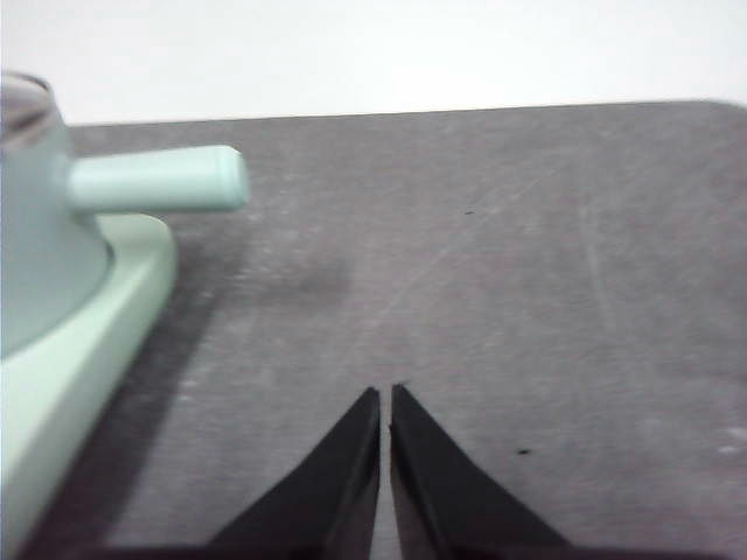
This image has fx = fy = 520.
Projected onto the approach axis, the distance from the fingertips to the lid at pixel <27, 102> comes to 5.8 inches.
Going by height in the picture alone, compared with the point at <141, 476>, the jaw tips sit higher.
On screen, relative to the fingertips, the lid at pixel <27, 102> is higher.
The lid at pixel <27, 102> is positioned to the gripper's left.
